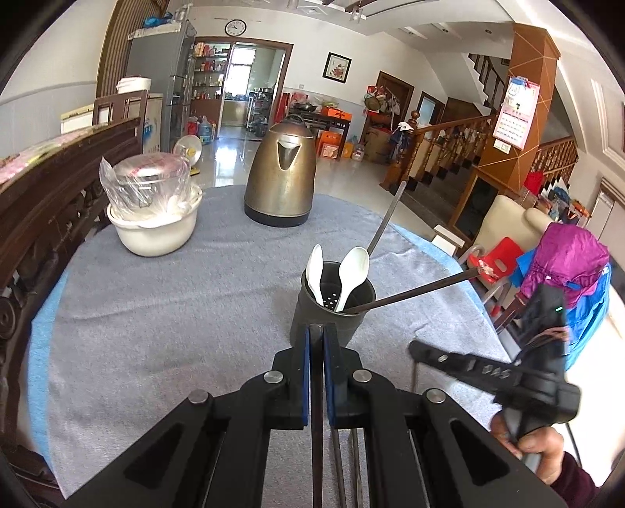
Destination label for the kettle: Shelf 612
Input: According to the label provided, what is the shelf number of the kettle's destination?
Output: Shelf 612
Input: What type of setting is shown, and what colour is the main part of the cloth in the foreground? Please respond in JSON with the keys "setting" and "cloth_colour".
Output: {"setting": "home interior", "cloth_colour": "grey"}
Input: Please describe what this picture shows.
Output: A gripper extends over a cloth-covered table holding a metallic kettle, a white container with a plastic-wrapped item and a dark holder with utensils, while a hand holds another gripper device at the right and a staircase rises in the background.
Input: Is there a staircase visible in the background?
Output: Yes, there is.
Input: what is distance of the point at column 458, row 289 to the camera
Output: 45.0 centimetres.
